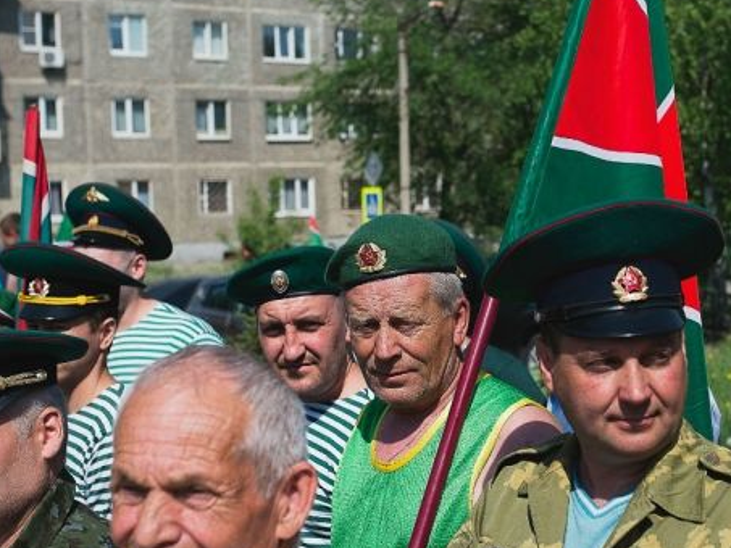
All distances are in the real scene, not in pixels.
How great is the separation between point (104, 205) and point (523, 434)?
2931 millimetres

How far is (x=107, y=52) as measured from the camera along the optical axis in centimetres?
4039

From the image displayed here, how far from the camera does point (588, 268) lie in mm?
2352

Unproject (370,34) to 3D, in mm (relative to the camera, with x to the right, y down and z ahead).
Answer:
(116, -5442, 26814)

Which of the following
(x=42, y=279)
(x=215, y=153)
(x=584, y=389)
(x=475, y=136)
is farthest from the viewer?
(x=215, y=153)

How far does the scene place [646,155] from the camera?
334 centimetres

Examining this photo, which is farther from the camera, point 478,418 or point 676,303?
point 478,418

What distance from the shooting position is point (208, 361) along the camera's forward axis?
2004 mm

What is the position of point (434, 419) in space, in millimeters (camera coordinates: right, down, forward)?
(188, 394, 3169)

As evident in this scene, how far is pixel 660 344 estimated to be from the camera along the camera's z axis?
2.30 m

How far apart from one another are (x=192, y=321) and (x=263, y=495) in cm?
347

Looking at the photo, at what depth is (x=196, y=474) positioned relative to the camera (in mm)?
1913

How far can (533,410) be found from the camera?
3098 mm

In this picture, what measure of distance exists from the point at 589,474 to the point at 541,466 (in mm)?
147

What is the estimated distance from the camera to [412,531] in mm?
2966

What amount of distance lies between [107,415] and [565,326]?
2.01 metres

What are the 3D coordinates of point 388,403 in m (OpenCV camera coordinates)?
(0.06, 0.37, 3.32)

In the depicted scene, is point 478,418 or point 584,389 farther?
point 478,418

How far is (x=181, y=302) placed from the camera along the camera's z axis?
47.8 feet

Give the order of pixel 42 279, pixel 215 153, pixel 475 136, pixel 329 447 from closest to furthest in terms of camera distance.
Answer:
pixel 329 447, pixel 42 279, pixel 475 136, pixel 215 153

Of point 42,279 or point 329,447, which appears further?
point 42,279

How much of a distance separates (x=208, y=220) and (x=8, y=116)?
24.8 ft

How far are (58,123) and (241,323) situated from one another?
3023 cm
